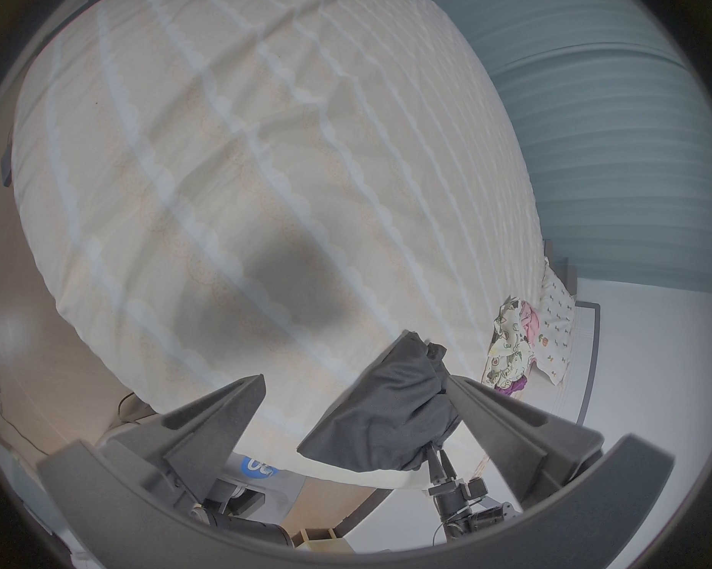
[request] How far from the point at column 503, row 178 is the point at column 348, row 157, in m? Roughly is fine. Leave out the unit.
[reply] 0.57
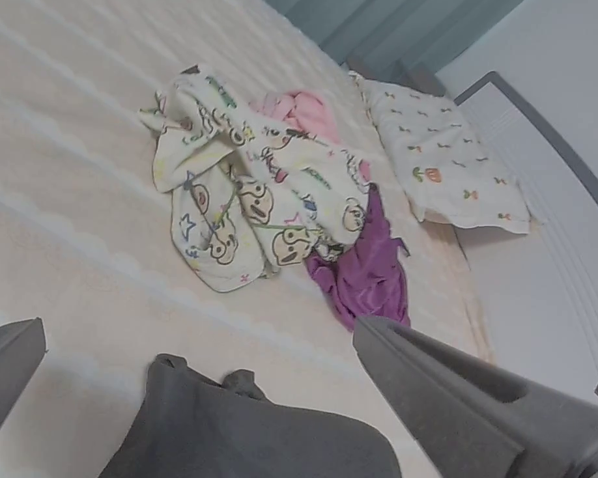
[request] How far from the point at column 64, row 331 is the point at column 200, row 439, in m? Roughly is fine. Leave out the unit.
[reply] 0.11
